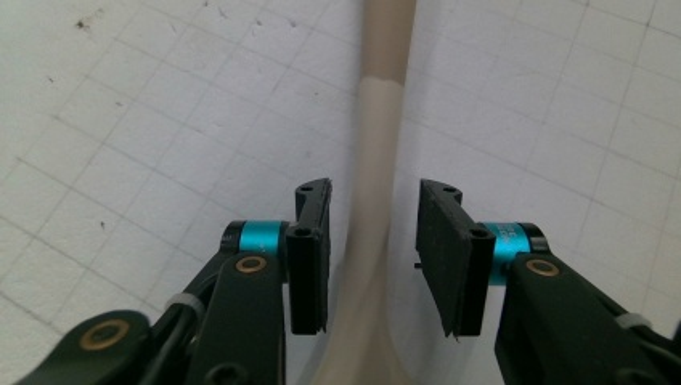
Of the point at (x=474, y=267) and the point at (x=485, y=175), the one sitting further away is the point at (x=485, y=175).
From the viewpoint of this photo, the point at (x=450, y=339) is 11 cm away.
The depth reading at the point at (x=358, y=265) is 11 cm.
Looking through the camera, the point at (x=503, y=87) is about 13 cm away.
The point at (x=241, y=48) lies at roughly 14 cm from the camera.
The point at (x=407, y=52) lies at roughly 14 cm from the camera.
